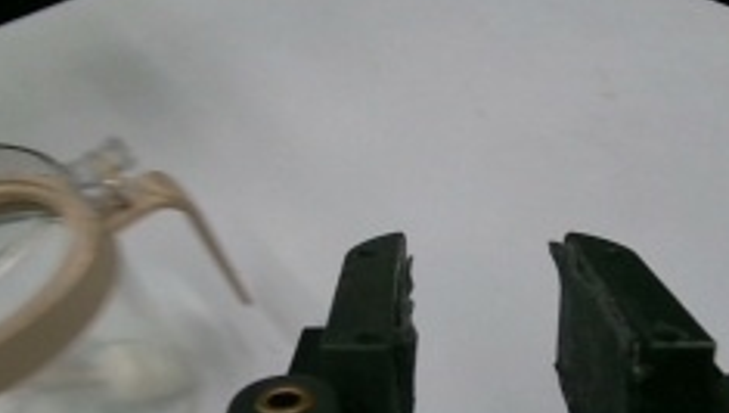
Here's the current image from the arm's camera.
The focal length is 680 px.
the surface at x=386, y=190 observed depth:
13.4 in.
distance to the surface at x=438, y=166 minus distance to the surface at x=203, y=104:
-2.8 in.
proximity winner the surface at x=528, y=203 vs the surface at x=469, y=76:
The surface at x=528, y=203.
